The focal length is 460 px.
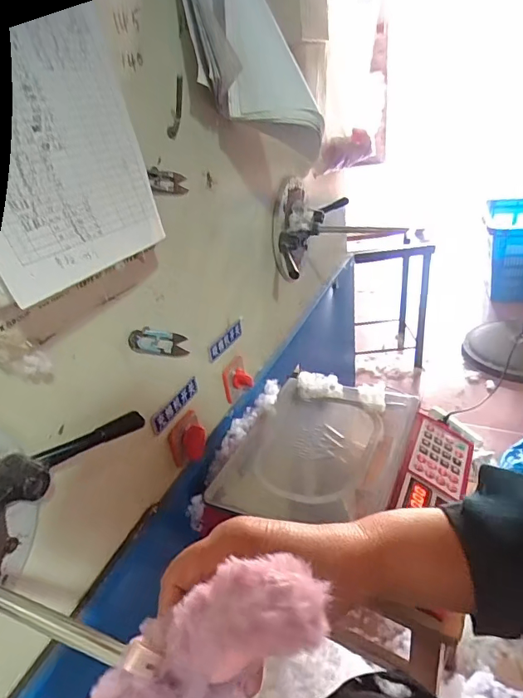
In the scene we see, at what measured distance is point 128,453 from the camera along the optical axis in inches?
21.39

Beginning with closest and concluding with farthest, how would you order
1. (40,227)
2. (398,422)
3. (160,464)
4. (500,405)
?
(40,227), (160,464), (398,422), (500,405)

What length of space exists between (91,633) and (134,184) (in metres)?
0.36

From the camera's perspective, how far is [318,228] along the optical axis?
34.94 inches

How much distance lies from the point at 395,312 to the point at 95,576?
2.22 metres

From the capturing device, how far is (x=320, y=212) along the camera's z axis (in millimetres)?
975

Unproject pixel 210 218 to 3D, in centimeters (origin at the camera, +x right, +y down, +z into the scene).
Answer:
(-7.0, -17.8, 63.8)

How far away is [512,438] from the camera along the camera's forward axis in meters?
1.38

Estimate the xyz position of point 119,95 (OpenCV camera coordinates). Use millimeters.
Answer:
(-132, -235, 431)

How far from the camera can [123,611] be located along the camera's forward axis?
52.2 cm

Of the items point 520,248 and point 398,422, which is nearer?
point 398,422

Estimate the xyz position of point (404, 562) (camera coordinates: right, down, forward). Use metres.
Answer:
(0.080, 0.120, 0.260)

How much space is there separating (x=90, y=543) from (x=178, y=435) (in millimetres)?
171

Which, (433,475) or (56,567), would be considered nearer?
(56,567)

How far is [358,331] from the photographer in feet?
6.35

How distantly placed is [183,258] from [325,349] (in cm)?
114.6

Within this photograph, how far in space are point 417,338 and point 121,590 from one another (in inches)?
58.62

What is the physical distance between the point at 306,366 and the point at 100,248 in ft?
4.43

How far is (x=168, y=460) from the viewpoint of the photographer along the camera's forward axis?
1.991 feet

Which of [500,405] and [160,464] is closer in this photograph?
[160,464]

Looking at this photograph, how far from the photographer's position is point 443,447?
27.63 inches

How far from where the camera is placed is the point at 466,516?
284 mm

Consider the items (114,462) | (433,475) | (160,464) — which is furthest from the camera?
(433,475)
